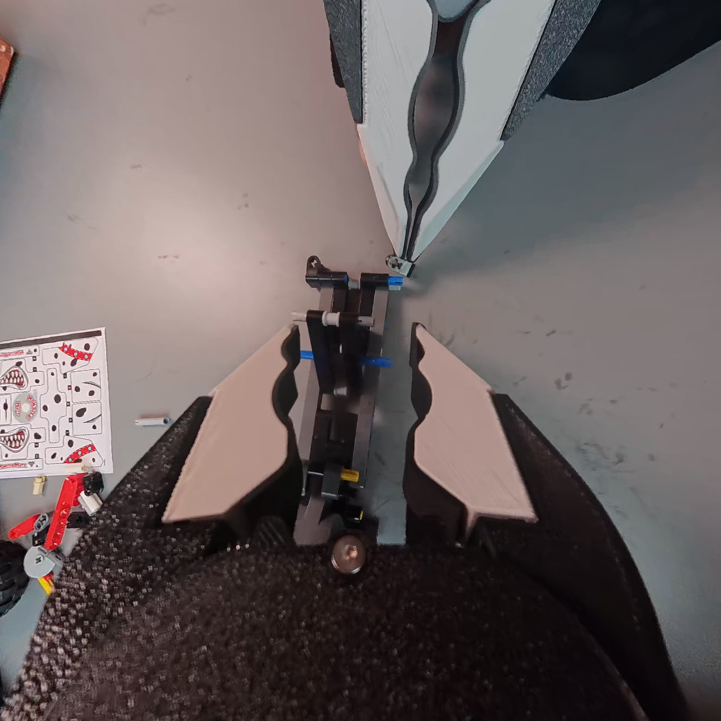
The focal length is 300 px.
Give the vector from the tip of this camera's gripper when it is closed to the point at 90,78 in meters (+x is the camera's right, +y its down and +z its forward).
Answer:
(-0.210, -0.205, 0.083)

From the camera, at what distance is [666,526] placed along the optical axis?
150mm

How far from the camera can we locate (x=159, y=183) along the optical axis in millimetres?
220

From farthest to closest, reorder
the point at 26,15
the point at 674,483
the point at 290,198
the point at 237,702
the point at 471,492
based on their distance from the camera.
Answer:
the point at 26,15
the point at 290,198
the point at 674,483
the point at 471,492
the point at 237,702

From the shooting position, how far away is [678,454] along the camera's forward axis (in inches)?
5.93

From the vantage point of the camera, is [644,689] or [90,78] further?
[90,78]

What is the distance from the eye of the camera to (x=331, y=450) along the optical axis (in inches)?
6.41

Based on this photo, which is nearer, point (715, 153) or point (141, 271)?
point (715, 153)

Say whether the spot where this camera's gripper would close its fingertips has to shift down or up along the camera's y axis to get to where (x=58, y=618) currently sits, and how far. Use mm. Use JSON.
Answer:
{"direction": "down", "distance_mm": 54}

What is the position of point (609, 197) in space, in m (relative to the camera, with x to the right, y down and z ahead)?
(0.133, -0.087, 0.162)

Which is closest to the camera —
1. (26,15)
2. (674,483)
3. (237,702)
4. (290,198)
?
(237,702)

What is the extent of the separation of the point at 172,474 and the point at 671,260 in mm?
232

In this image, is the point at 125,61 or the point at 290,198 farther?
the point at 125,61

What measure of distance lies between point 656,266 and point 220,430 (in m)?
0.215

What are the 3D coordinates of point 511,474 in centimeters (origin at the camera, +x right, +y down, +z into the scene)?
(3.5, 2.6, 7.0)

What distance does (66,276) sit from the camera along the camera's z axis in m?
0.233

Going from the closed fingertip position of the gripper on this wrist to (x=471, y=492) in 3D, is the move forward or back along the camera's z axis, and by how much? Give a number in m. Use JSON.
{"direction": "back", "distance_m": 0.087}

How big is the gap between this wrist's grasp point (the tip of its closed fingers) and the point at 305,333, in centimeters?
5.2

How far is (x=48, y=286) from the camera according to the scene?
236 millimetres

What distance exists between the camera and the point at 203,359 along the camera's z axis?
207 millimetres

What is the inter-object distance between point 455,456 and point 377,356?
0.099 metres

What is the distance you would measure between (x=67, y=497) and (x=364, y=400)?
0.753 feet

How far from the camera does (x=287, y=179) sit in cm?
20.0

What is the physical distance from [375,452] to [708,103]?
25.2cm

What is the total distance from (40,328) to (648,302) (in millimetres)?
406

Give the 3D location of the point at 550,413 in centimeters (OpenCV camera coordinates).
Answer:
(10.3, 2.8, 16.3)

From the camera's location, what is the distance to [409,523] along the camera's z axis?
17.3 cm
